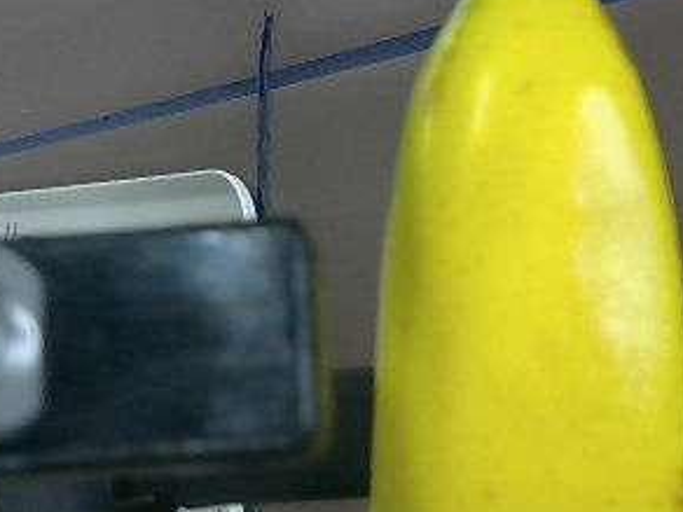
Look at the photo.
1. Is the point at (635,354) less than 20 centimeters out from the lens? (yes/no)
yes
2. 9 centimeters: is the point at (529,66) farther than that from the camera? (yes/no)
yes
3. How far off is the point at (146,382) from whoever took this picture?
approximately 10.0 centimeters
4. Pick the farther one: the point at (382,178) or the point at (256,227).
the point at (382,178)
